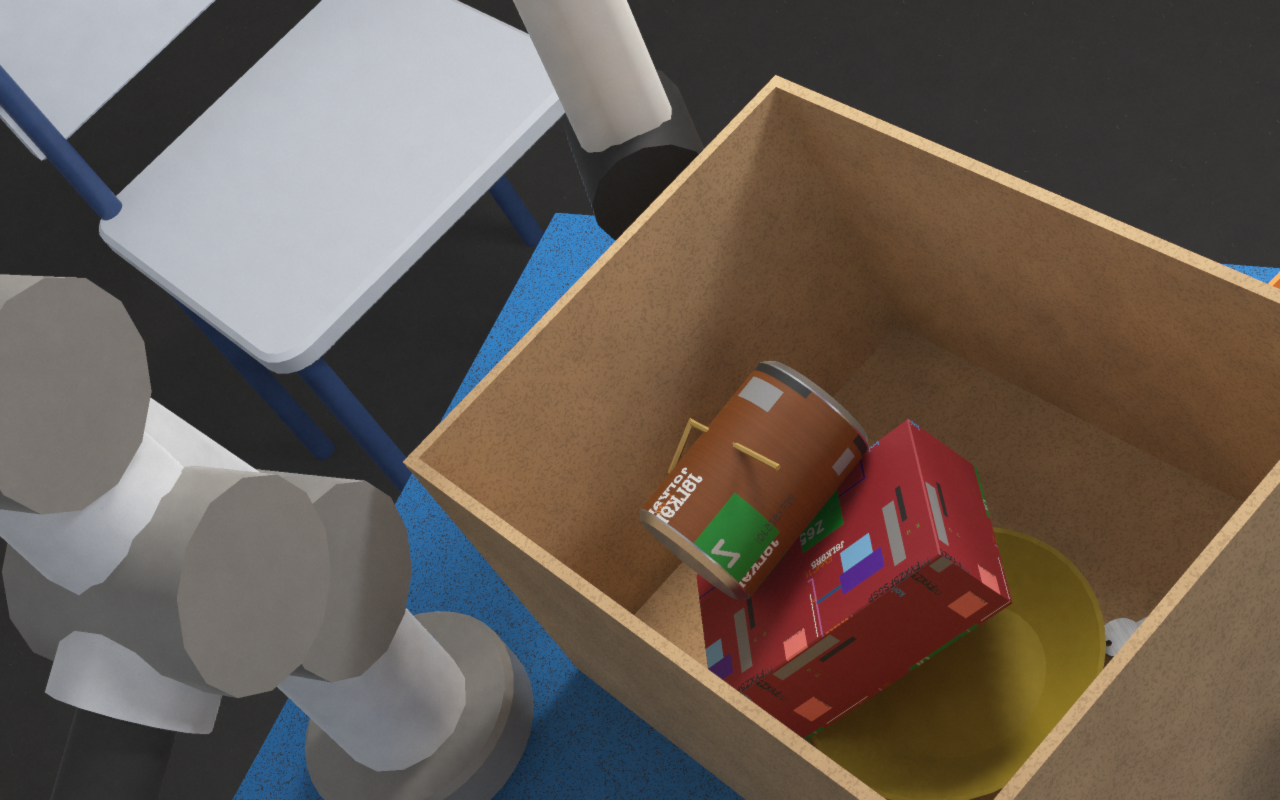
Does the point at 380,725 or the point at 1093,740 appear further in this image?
the point at 380,725

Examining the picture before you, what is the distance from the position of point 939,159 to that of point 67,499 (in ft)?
1.531

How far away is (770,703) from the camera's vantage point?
1.118m

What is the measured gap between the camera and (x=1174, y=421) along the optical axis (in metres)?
1.135

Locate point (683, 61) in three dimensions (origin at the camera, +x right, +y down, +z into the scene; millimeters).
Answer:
(57, -447, 2801)

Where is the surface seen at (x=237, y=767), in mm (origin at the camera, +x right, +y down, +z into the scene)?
(-451, 411, 2378)

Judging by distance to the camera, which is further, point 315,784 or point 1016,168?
point 1016,168

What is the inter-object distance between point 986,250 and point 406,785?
1.479 ft

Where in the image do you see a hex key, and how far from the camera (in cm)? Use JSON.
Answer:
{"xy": [735, 446], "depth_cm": 109.6}

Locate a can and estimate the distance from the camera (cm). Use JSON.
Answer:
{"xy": [747, 497], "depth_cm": 108.9}

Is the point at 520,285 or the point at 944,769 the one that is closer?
the point at 944,769

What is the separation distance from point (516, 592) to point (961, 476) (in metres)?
0.261

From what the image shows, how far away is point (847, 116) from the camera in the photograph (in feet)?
3.737

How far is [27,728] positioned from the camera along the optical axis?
2.553 m

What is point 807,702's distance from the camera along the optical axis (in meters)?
1.119

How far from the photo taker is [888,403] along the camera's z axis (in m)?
1.296

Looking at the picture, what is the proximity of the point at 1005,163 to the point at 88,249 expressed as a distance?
1.390 m

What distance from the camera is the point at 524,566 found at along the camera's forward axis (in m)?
1.088

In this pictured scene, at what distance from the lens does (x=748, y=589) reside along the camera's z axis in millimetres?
1103
